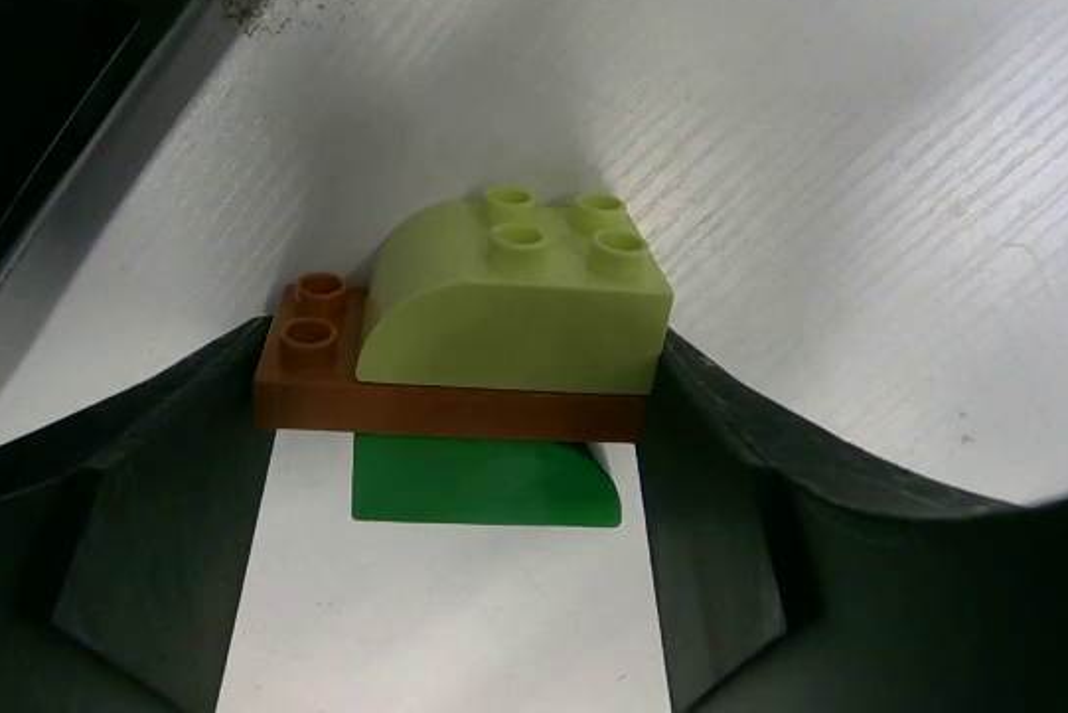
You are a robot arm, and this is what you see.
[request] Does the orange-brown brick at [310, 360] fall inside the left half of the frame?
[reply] Yes.
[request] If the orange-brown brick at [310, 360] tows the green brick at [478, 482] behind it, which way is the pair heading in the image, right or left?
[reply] Left.
